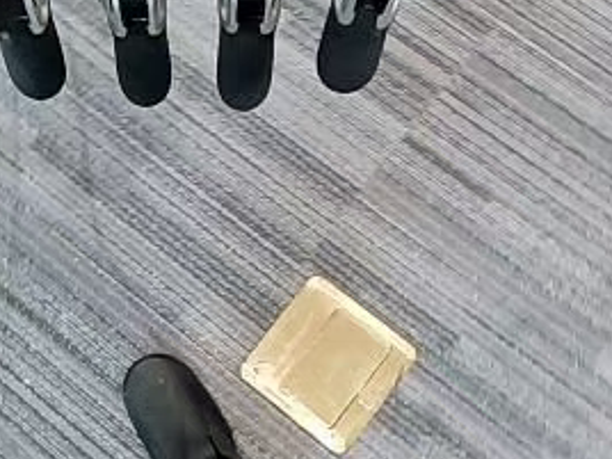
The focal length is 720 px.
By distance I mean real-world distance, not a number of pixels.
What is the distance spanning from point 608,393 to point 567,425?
4.2 centimetres

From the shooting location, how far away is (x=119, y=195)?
0.580 meters

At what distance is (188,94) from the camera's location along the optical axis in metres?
0.601

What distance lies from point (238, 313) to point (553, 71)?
1.079 ft

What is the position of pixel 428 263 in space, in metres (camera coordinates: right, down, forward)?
(0.096, 0.028, 0.606)

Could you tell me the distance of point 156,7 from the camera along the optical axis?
162 mm

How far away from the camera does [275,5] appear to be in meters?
0.175

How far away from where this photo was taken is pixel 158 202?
58.4cm

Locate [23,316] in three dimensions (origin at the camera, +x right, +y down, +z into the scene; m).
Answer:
(-0.224, 0.069, 0.546)

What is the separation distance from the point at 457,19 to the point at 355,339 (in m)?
0.284

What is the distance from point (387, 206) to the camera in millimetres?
610

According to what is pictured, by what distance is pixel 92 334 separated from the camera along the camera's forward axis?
0.554 m

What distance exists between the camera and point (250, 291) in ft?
1.908

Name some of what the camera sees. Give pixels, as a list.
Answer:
- little brass floor plate (329, 366)

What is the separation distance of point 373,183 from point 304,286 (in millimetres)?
102
